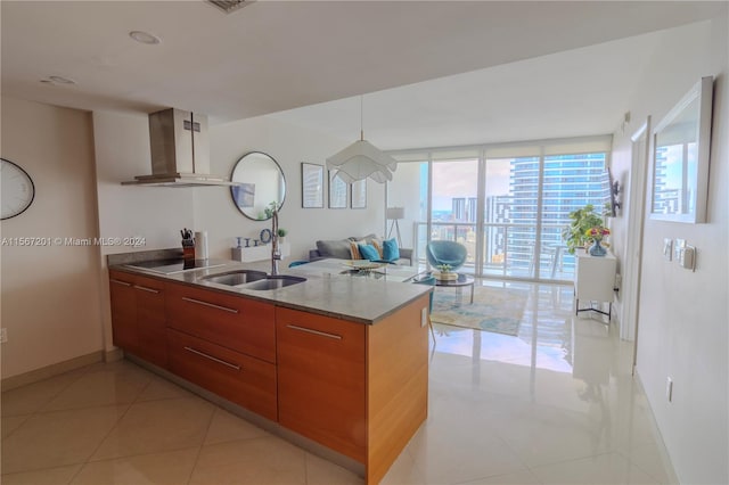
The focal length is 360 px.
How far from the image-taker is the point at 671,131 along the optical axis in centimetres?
208

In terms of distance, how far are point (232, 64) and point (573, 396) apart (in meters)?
3.13

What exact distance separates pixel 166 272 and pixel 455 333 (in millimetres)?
2807

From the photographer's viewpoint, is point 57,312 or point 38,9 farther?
point 57,312

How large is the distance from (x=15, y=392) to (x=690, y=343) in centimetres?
427

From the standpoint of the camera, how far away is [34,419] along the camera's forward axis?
2309 millimetres

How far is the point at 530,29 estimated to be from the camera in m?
1.67

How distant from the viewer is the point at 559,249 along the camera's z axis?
6605 millimetres

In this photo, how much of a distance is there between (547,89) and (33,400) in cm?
524

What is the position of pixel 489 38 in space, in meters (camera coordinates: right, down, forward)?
(0.61, -1.00, 1.76)

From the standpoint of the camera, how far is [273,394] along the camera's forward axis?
202 cm

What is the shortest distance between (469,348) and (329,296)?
6.45 feet

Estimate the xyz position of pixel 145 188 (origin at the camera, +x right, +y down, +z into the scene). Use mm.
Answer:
(-2002, -494, 3273)

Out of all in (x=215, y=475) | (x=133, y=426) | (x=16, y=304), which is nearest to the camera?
(x=215, y=475)

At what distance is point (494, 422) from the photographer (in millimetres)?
2252

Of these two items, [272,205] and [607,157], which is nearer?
[272,205]

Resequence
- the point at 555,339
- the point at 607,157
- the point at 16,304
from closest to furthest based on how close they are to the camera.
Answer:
the point at 16,304 → the point at 555,339 → the point at 607,157

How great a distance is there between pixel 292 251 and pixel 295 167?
1237mm

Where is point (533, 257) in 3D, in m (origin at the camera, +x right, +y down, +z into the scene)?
(3.21, 0.29, 6.80)

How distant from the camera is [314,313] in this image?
1.78 metres

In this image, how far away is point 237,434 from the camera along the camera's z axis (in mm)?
2146

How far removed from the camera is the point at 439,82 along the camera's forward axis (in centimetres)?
353

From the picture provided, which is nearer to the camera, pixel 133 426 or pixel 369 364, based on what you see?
pixel 369 364
